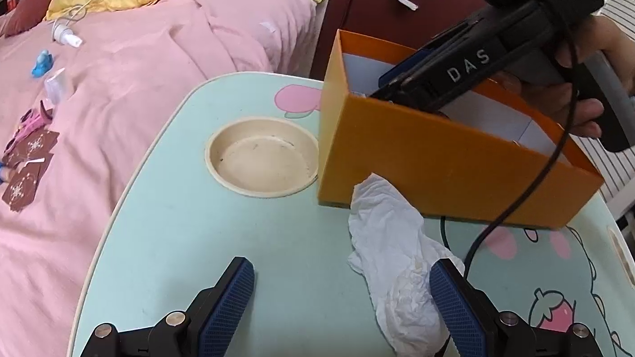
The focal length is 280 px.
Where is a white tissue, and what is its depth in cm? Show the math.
Position in the image: (392, 254)
Edge pixels: (367, 282), (443, 246)
Span in pixels = sqrt((443 - 367)^2 + (282 - 246)^2) = 84 px
Real span: about 4.0 cm
Depth = focal length * real span / span in pixels = 280 * 4.0 / 84 = 13.3 cm
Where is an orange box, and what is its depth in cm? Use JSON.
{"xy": [453, 169], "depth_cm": 14.2}
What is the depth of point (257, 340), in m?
0.101
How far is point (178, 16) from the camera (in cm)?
39.8
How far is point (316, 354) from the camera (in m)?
0.104
